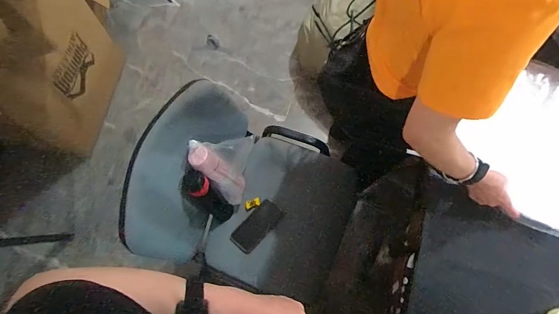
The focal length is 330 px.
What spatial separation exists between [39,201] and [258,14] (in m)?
1.603

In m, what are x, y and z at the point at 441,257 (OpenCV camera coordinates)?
(0.333, 0.205, 0.666)

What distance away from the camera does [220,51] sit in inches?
72.96

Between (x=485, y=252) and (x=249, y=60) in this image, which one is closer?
(x=485, y=252)

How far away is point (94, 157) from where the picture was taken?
1.705 metres

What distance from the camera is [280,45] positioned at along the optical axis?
6.042ft

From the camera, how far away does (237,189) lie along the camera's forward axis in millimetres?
1027

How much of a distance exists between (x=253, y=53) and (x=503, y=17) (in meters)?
1.615

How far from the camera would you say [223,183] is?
962mm

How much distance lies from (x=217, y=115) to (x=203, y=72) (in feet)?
3.315

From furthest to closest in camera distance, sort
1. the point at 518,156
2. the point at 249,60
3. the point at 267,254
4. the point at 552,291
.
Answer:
the point at 249,60
the point at 267,254
the point at 518,156
the point at 552,291

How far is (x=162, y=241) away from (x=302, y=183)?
1.482ft

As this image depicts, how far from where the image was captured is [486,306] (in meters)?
0.641

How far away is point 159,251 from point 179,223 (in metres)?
0.086

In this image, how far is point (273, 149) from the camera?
1089mm

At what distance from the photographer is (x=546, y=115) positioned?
0.756 m

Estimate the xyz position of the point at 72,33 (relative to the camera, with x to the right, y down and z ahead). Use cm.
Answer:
(-83.6, -50.0, 131.6)

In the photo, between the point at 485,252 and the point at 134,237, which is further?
the point at 134,237

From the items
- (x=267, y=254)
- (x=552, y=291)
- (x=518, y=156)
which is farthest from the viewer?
(x=267, y=254)

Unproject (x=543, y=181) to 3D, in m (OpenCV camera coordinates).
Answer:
(0.575, 0.053, 0.708)

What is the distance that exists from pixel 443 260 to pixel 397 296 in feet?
0.396

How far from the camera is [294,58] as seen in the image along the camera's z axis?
6.157ft

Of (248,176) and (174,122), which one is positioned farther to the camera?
(248,176)
